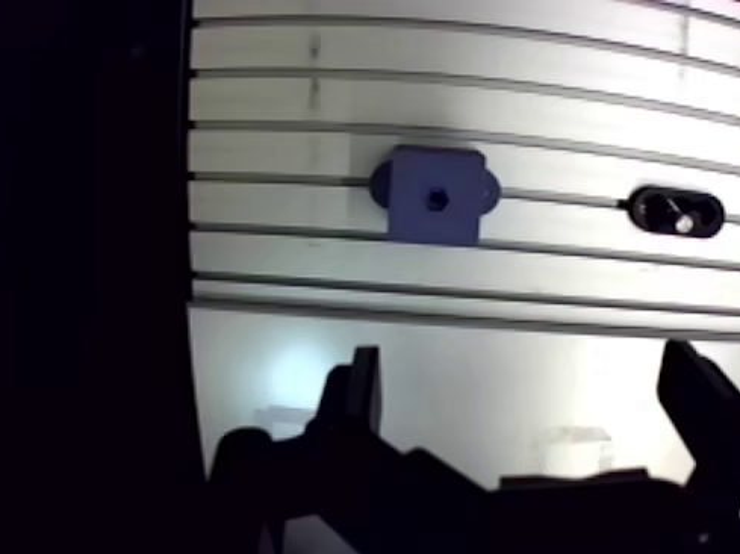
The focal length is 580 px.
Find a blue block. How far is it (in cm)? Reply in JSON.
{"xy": [456, 212], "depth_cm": 46.5}
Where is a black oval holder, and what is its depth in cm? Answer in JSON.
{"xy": [646, 209], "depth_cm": 52.0}
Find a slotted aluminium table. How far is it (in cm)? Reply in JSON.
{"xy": [539, 135], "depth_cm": 51.2}
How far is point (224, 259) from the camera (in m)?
0.55
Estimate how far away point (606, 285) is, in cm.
55.6
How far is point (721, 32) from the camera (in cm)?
47.3
